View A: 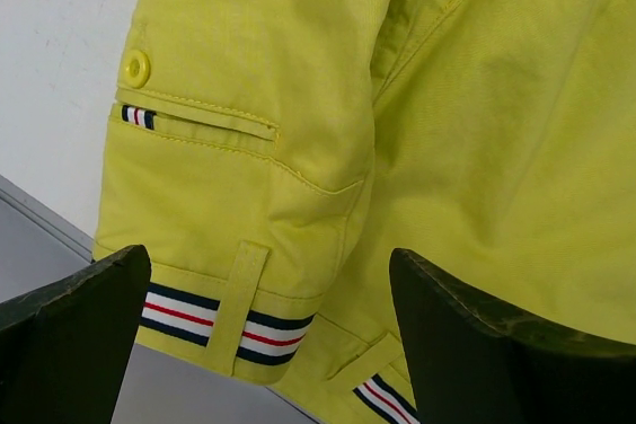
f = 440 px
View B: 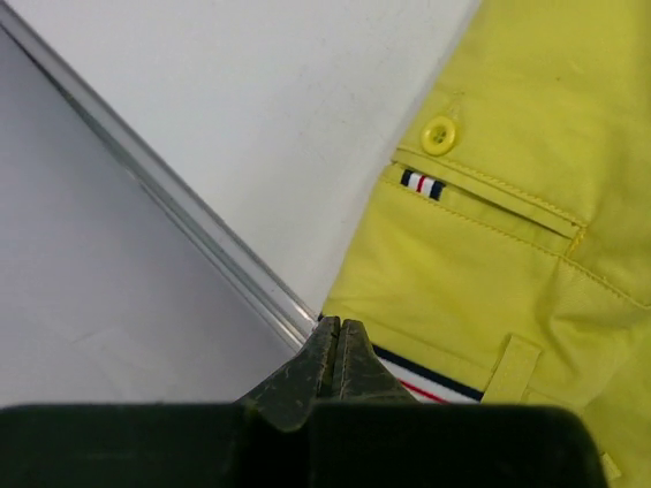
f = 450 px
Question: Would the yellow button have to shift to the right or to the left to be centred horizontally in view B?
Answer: Left

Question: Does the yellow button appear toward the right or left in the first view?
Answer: Left

